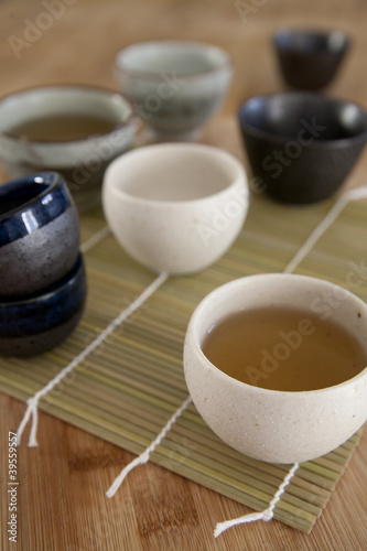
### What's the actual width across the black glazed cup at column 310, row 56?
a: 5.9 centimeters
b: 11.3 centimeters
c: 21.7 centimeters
a: 5.9 centimeters

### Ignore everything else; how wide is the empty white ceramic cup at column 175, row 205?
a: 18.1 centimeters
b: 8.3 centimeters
b: 8.3 centimeters

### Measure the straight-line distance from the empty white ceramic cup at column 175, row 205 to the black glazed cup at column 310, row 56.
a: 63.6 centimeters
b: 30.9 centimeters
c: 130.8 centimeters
b: 30.9 centimeters

